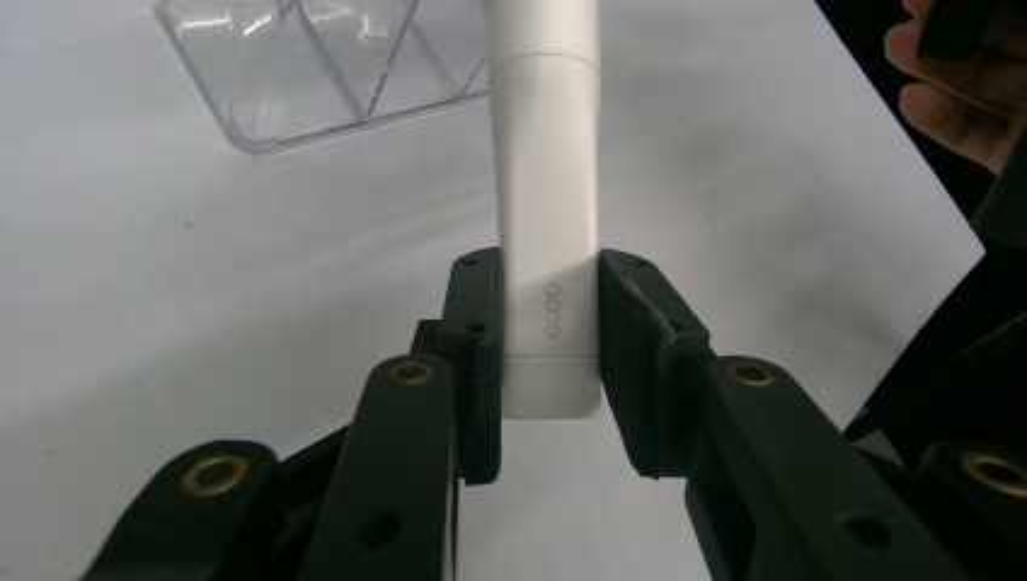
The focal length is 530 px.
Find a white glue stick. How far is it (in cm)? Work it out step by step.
Pixel: (551, 182)
Edges: (500, 210), (597, 206)
Apparent size = sqrt((597 - 500)**2 + (210 - 206)**2) = 97 px
Real size ~ 1.9 cm
Depth = focal length * real size / apparent size = 530 * 1.9 / 97 = 10.4 cm
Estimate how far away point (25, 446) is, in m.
0.11
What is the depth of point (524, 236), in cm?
10.1
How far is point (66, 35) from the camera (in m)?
0.14
